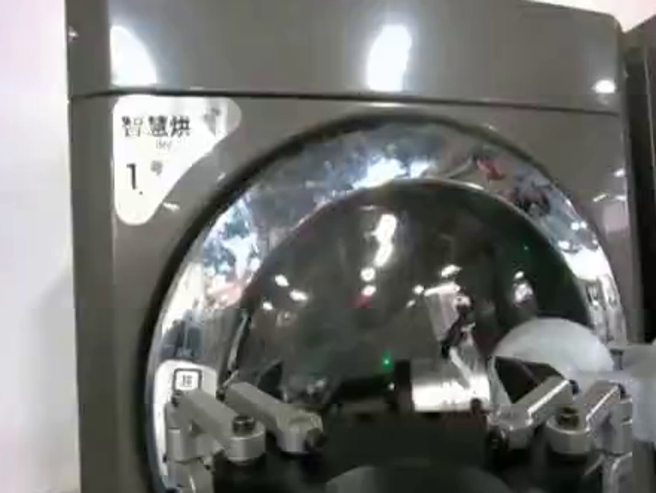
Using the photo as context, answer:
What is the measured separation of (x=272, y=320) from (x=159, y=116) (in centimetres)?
23.2

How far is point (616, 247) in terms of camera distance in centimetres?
59.4

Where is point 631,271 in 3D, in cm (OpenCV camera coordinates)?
(39.4, 3.3, 60.1)

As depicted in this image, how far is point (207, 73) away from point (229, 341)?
270 millimetres

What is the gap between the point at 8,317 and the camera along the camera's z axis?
1.20 meters

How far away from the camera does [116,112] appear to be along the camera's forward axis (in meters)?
0.49

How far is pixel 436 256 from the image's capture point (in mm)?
558

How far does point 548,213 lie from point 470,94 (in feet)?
0.54

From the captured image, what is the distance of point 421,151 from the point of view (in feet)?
1.73

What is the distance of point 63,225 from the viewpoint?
48.38 inches

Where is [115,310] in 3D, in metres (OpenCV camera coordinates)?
(-0.204, 0.062, 0.493)

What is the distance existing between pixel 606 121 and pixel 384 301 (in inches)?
14.62

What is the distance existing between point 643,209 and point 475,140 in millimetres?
301

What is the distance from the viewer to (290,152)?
505mm

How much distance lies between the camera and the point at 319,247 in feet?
1.73

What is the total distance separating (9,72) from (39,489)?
974 mm

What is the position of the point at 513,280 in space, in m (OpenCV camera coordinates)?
(0.222, 0.041, 0.567)

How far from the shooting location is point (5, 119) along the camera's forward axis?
3.988 feet
